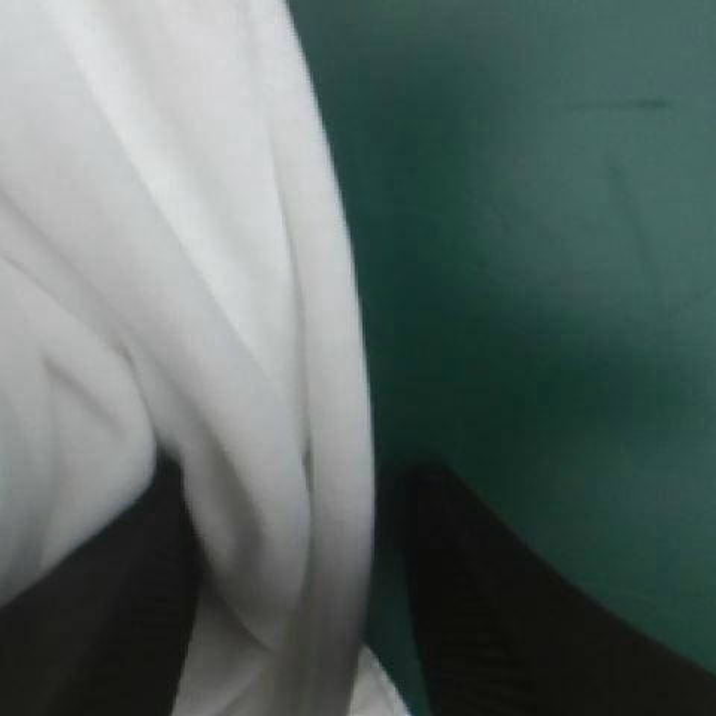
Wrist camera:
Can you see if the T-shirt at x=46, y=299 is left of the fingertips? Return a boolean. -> true
